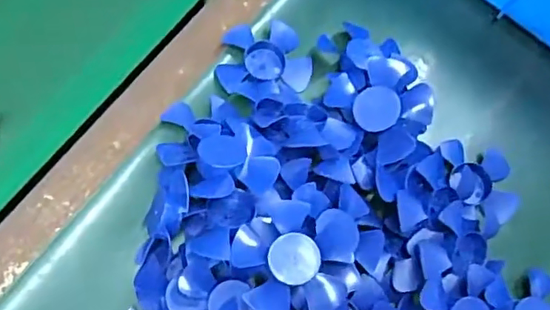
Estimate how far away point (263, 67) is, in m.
0.406
